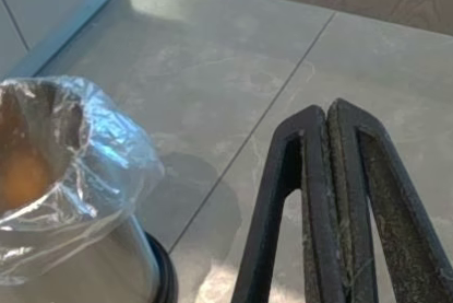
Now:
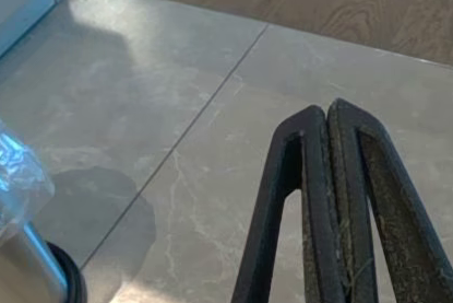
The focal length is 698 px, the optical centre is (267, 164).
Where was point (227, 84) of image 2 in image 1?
[300, 71]
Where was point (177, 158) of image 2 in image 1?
[256, 143]
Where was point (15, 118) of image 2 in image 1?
hidden
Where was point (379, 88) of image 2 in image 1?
out of view
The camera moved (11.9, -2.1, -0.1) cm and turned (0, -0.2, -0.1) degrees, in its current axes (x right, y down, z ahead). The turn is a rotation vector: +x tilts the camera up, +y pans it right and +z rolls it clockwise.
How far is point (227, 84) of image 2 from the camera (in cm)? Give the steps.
Same point in image 1: (300, 71)
Lens distortion: small
With the camera's turn undone = (300, 71) rotated by (0, 0.2, 0.1) degrees = (303, 71)
Shift in x = 303 − 227 = 76 px
Pixels from centre = 303 − 267 = 36 px
Depth = (focal length × move right − pixels from centre × move ahead) / shift = (698 × 11.9 − 36 × (-0.1)) / 76 = (8306.2 − (-3.6)) / 76 = 8309.8 / 76 = 109.3 cm
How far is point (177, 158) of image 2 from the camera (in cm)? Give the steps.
Same point in image 1: (256, 143)
Lens distortion: small
With the camera's turn undone = (256, 143) rotated by (0, 0.2, 0.1) degrees = (258, 143)
Shift in x = 258 − 177 = 81 px
Pixels from centre = 258 − 267 = -9 px
Depth = (focal length × move right − pixels from centre × move ahead) / shift = (698 × 11.9 − (-9) × (-0.1)) / 81 = (8306.2 − 0.9) / 81 = 8305.3 / 81 = 102.5 cm
